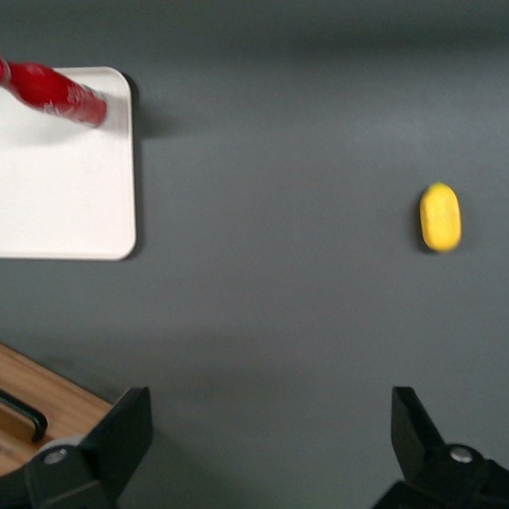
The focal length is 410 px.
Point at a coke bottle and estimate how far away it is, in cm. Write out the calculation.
Location: (44, 89)
Opposite edges: (28, 104), (46, 67)
Size in the image = √((46 − 28)² + (104 − 67)²) = 41 px
True size ≈ 4.7 cm
Depth = focal length × true size / size in the image = 410 × 4.7 / 41 = 47.0 cm
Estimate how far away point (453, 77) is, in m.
0.532
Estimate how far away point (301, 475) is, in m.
0.611
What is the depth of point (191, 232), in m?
0.578
